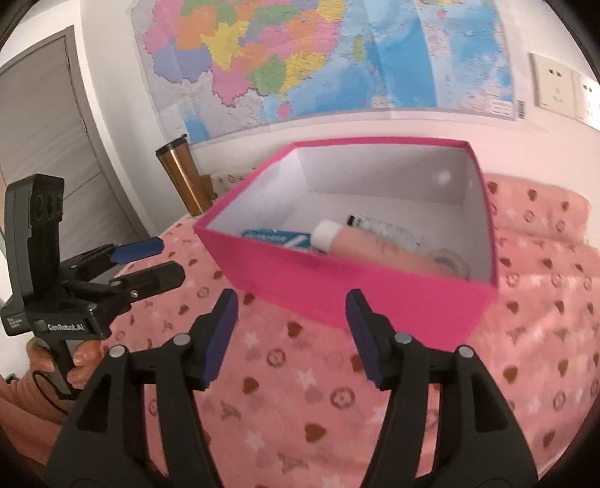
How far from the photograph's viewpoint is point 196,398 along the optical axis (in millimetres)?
179

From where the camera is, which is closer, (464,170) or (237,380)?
(237,380)

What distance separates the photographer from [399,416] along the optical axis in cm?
3.9

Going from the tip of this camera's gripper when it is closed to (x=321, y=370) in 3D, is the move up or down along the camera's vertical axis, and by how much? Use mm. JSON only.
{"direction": "down", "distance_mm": 87}

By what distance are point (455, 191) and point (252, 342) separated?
341 millimetres

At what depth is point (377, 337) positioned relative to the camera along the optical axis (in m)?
0.07

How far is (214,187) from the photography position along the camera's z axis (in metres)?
0.59

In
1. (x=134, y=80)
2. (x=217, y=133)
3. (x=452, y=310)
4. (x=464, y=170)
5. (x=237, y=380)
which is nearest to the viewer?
(x=452, y=310)

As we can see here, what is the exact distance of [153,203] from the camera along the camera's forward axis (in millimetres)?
1131

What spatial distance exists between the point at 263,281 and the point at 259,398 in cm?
12.0

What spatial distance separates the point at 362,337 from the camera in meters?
0.08

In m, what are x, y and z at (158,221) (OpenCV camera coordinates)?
(-0.812, -0.085, 1.242)

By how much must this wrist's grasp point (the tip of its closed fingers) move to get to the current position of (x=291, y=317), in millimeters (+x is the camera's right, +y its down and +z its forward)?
(-1, 53, 114)

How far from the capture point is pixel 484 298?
0.10 metres

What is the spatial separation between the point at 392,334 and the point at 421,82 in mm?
338

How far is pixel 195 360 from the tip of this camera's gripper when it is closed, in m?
0.07

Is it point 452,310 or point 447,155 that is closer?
point 452,310

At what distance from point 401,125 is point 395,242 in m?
0.19

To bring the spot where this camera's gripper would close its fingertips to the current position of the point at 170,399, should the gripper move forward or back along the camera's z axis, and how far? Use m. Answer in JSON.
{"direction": "back", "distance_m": 0.085}

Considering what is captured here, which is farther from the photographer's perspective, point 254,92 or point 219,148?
point 219,148

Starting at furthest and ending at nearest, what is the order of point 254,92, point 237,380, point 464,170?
point 254,92, point 464,170, point 237,380

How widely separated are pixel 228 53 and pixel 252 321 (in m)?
0.49

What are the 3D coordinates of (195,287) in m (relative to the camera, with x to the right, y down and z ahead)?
(-0.146, 0.079, 0.325)

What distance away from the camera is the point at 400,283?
0.423ft

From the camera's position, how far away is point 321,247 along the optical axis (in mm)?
225

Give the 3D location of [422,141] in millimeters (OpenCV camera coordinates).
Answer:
(182, -130, 263)

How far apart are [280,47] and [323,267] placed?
1.253ft
